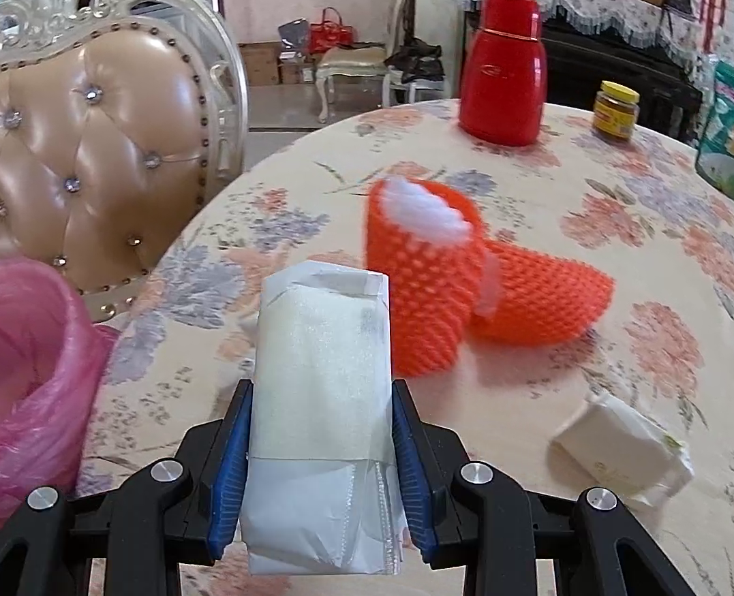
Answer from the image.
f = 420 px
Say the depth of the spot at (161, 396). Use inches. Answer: 10.1 inches, roughly.
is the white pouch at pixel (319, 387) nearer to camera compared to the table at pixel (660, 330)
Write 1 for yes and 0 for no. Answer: 1
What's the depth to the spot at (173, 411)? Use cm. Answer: It's about 24.8 centimetres away.
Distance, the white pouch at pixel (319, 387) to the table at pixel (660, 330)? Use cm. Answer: roughly 35.6 centimetres
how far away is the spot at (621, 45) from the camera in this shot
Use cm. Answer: Depth: 181.4 centimetres.
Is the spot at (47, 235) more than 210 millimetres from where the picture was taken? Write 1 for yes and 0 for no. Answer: 1
